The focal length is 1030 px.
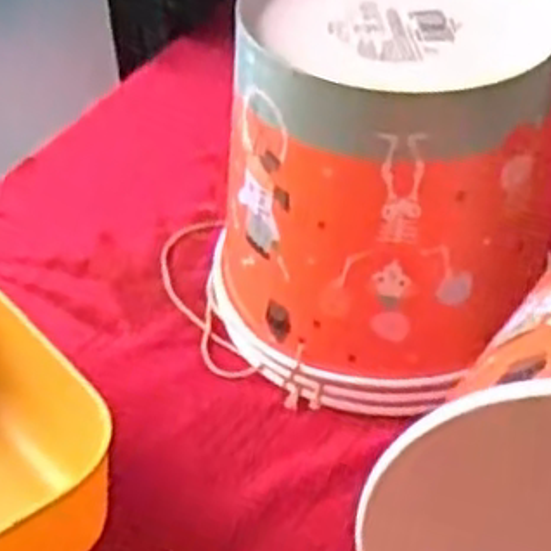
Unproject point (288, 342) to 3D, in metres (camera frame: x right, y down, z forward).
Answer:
(0.006, 0.029, 0.454)

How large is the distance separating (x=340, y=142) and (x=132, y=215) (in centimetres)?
21.1

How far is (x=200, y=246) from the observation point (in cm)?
55.0

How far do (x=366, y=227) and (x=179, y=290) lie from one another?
0.480 feet

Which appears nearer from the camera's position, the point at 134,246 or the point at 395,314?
the point at 395,314

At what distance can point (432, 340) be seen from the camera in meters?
0.430

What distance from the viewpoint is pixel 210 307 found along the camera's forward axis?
50.5 centimetres

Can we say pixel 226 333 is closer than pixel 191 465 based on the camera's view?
No

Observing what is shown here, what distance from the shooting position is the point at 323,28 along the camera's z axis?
1.395ft

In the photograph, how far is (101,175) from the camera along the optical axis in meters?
0.602

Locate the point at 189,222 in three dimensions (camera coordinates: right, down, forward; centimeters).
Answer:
(-4.6, -2.8, 56.6)

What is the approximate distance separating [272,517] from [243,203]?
13.1 centimetres

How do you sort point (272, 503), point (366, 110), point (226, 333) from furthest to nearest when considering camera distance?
point (226, 333) > point (272, 503) > point (366, 110)

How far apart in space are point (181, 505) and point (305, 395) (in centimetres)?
7.5

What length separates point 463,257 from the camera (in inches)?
16.16

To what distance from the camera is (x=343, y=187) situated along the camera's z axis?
0.398 meters

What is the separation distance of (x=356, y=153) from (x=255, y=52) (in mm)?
60

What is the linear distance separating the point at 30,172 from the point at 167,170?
0.079 m

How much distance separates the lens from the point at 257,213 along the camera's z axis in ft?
1.429

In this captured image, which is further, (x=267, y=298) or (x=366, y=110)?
(x=267, y=298)

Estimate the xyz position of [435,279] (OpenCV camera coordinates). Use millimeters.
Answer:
(65, 2, 415)

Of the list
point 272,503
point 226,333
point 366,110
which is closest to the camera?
point 366,110

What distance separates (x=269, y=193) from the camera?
42.2 cm
